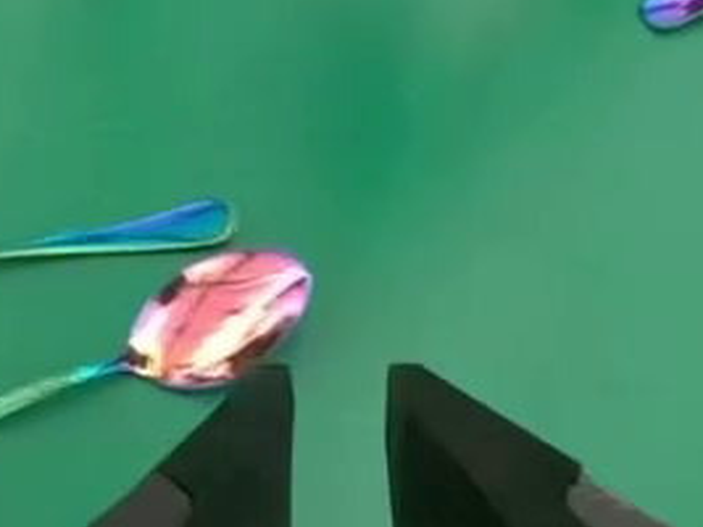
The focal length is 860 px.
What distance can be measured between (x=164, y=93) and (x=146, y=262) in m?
0.077

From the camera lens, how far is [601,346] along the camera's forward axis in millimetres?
306

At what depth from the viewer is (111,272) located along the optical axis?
291 mm

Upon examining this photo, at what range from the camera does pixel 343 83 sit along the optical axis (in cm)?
34.9

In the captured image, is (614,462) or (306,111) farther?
(306,111)

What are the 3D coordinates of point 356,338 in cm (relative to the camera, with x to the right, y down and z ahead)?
(0.1, 2.6, 29.4)

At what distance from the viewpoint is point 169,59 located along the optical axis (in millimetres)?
343

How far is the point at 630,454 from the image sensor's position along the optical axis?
0.945 ft

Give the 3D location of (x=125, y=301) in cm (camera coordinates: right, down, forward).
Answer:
(-7.8, 1.3, 28.7)

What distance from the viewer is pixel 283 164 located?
325 mm

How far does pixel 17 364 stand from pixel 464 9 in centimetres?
24.0

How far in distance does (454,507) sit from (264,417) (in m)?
0.020

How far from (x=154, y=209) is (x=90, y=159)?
33mm

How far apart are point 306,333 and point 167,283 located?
51 millimetres

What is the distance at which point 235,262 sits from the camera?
28.1 cm

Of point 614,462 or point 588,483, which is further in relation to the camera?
point 614,462

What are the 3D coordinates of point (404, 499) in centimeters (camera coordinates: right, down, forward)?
(0.6, 2.6, 9.7)

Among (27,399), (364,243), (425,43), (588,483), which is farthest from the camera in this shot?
(425,43)

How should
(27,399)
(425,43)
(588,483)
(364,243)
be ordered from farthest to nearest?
(425,43) > (364,243) > (27,399) > (588,483)

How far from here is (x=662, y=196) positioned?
343 mm

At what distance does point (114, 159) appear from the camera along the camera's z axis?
315mm

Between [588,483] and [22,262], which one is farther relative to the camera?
[22,262]

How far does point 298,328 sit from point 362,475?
0.176ft
